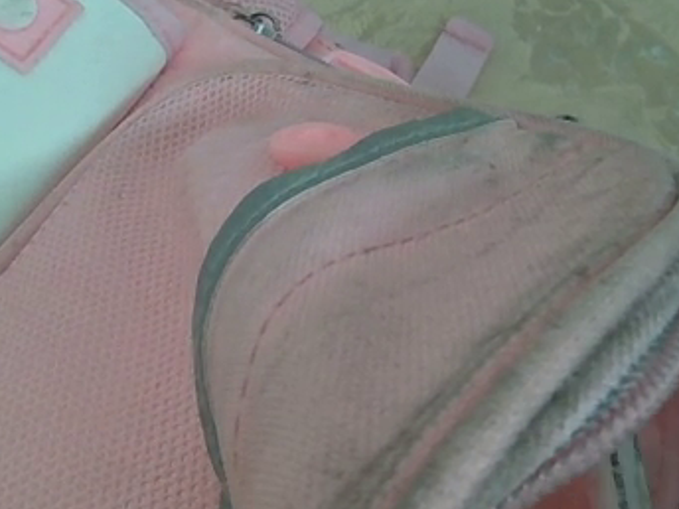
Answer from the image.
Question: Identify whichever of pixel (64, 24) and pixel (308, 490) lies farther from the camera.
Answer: Pixel (64, 24) sits farther back.

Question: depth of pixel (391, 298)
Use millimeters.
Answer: It's 84 millimeters away.

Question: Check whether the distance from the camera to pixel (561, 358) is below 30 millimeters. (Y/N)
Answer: N

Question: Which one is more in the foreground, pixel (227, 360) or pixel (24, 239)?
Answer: It's pixel (227, 360).

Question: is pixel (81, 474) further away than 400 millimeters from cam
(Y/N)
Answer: N

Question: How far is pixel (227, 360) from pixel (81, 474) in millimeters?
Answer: About 72 millimeters.

